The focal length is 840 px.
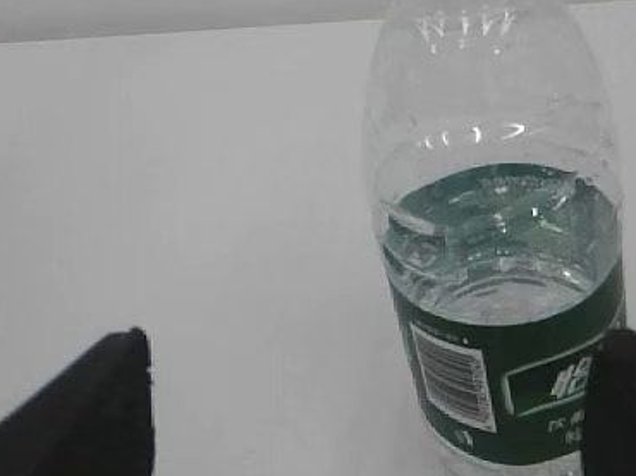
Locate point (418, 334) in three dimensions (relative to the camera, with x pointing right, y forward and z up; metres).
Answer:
(0.023, 0.193, -0.022)

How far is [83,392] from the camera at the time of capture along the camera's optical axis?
0.330 ft

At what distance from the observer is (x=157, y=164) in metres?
0.416

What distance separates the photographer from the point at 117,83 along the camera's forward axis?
503 millimetres

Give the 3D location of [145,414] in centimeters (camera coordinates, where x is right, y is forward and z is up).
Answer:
(-2.3, 11.8, -2.4)

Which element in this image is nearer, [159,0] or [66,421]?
[66,421]

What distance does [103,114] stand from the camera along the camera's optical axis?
0.476m

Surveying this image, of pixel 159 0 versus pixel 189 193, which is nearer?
pixel 189 193

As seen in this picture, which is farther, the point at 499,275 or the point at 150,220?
the point at 150,220

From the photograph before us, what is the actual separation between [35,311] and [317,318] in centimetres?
11.8

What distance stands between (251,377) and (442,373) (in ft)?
0.350

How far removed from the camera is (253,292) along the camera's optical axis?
12.67 inches

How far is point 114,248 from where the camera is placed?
14.45 inches

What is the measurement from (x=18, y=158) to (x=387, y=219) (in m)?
0.326

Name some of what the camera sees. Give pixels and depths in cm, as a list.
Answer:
- bottle (494, 150): 16.3 cm

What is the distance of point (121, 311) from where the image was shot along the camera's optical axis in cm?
33.2

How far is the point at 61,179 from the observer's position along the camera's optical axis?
0.426 meters
